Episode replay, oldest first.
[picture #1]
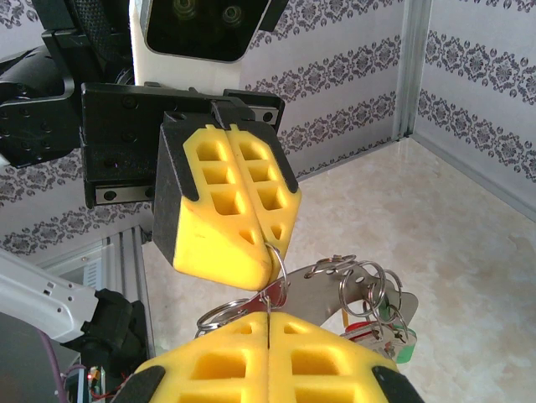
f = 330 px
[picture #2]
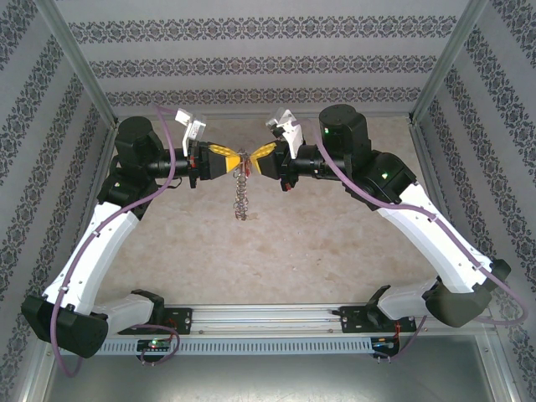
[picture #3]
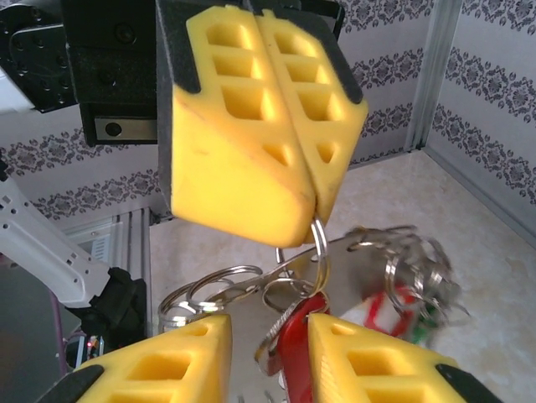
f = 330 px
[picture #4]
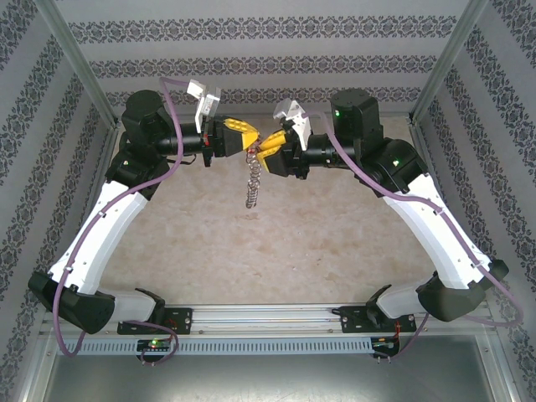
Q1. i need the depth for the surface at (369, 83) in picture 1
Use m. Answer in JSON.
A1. {"estimate_m": 0.784}

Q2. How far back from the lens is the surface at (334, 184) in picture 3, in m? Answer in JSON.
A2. {"estimate_m": 0.070}

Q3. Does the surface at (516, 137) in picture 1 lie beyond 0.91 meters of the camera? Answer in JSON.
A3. {"estimate": false}

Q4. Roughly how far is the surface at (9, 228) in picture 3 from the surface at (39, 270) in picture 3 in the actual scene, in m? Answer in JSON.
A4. {"estimate_m": 0.070}

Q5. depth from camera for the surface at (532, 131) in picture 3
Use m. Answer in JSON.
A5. {"estimate_m": 0.596}

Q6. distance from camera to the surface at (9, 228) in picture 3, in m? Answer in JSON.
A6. {"estimate_m": 0.368}

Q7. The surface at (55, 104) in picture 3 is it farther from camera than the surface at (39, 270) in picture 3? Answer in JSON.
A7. {"estimate": false}

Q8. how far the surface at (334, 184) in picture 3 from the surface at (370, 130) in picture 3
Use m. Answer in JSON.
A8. {"estimate_m": 0.844}

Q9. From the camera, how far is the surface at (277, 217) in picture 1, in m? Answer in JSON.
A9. {"estimate_m": 0.124}

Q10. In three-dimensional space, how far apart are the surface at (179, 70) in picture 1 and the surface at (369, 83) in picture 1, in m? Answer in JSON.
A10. {"estimate_m": 0.728}

